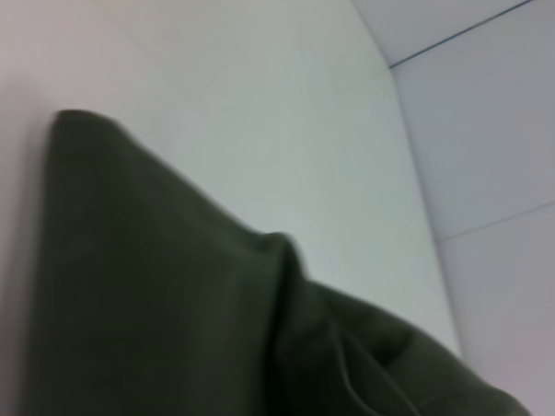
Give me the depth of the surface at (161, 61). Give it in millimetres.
315 millimetres.

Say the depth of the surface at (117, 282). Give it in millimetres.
176 millimetres.

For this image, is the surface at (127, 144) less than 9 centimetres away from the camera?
No.

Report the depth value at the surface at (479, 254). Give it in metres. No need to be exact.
0.84 metres.

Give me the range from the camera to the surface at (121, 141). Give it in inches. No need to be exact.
8 inches.

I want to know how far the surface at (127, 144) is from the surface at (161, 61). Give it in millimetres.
120 millimetres.

